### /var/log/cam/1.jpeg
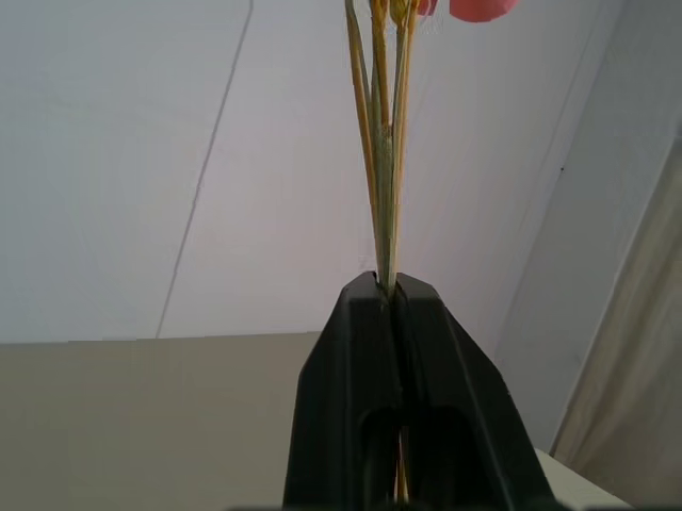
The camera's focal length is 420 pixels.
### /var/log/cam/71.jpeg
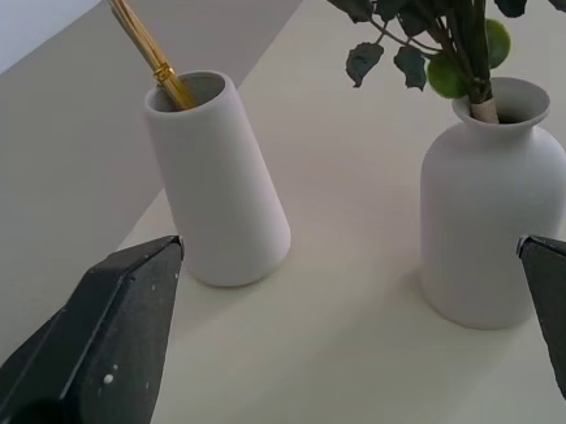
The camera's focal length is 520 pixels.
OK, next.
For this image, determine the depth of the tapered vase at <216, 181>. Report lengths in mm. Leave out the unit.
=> 323
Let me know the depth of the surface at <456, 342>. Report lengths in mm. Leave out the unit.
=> 309
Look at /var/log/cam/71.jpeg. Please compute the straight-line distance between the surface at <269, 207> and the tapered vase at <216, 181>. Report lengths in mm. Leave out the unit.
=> 56
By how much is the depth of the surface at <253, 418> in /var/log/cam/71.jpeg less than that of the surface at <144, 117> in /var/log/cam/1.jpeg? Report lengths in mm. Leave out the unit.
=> 174
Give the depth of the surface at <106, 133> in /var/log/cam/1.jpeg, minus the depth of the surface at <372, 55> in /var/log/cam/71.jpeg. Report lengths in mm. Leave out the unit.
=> 232
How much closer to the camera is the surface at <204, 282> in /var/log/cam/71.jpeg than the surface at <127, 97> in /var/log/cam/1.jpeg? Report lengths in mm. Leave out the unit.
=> 67
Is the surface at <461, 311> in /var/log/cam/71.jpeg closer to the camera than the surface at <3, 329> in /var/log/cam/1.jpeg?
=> yes
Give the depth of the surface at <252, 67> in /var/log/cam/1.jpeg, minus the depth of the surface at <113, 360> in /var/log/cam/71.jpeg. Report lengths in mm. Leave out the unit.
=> 480
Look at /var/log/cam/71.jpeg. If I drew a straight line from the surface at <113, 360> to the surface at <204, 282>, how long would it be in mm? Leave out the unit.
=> 323
